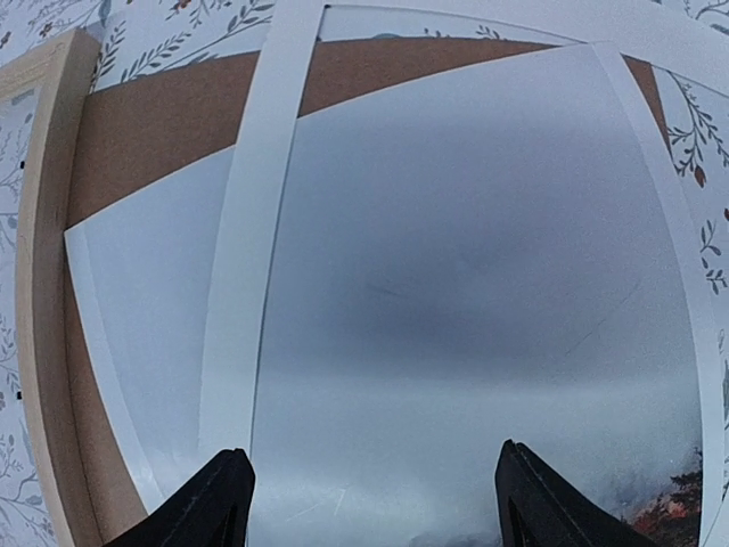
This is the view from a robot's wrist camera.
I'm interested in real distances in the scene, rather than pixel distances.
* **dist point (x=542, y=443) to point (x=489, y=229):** 0.091 m
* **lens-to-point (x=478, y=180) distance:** 0.145 m
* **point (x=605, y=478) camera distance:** 0.134 m
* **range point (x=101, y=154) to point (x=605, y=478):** 0.291 m
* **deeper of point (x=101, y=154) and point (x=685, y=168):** point (x=101, y=154)
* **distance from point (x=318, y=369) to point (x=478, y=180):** 0.097 m
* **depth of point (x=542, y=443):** 0.138 m
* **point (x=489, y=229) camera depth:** 0.144 m
